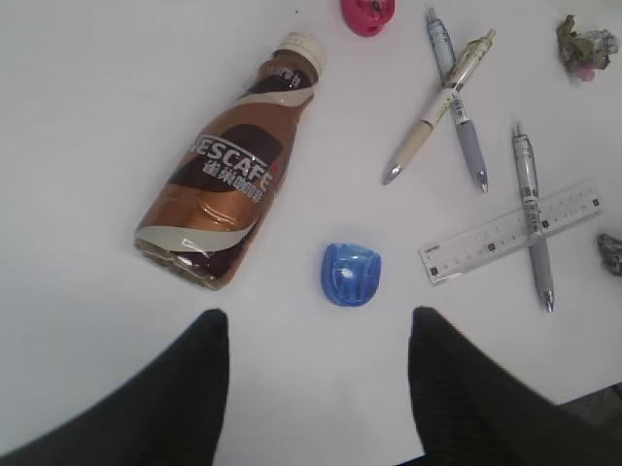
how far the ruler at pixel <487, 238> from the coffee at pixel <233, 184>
roughly 20.8 cm
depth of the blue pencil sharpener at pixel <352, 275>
roughly 30.5 cm
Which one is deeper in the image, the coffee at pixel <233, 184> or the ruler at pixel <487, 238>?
the ruler
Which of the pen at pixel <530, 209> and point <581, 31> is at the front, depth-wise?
the pen at pixel <530, 209>
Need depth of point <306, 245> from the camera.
roughly 31.9 cm
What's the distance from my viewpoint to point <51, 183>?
roughly 27.7 cm
